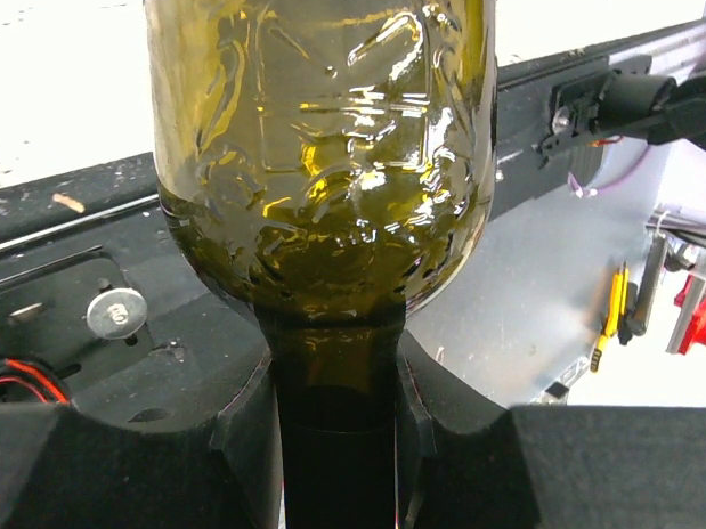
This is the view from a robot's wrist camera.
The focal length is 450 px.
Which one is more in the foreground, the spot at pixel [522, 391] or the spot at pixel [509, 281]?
The spot at pixel [509, 281].
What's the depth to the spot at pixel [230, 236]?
About 3.0 inches.
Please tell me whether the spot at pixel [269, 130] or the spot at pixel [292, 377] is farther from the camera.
The spot at pixel [292, 377].
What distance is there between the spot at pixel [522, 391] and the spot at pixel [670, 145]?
About 17.6 inches.
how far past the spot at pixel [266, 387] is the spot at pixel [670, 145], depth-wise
About 23.4 inches.
